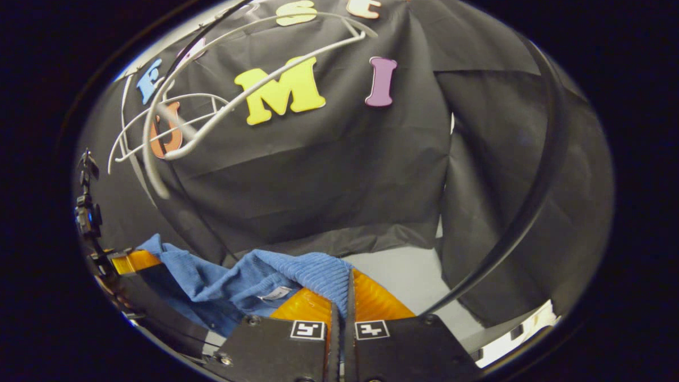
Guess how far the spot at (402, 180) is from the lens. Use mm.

Its depth is about 925mm.

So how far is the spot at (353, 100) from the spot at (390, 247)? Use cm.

Estimated: 102.8cm.

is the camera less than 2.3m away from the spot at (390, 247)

Yes.

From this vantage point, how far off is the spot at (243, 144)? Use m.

Estimated at 0.729m.

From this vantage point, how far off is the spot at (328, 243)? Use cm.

The spot at (328, 243) sits about 118.7cm away.

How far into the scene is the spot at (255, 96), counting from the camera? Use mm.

About 604mm.

